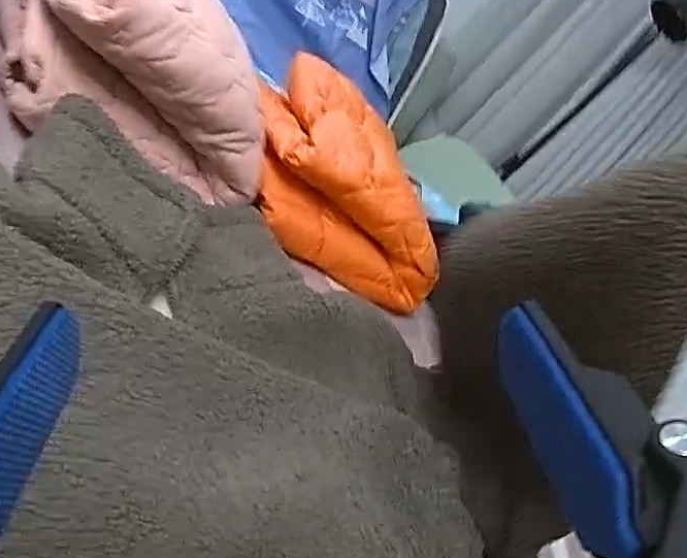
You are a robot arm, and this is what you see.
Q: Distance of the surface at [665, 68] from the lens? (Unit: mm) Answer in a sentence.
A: The surface at [665, 68] sits about 1376 millimeters away.
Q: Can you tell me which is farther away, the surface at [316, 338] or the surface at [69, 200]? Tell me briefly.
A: Probably the surface at [316, 338].
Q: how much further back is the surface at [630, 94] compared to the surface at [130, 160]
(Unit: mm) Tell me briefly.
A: By about 1063 millimeters.
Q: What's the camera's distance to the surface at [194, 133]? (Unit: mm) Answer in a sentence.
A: It's about 444 millimeters away.
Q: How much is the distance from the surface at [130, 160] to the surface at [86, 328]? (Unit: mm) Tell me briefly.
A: Approximately 119 millimeters.
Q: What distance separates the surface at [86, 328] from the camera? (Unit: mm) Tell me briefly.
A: Somewhere near 312 millimeters.
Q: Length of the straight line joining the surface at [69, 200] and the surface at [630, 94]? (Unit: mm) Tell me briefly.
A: Somewhere around 1474 millimeters.
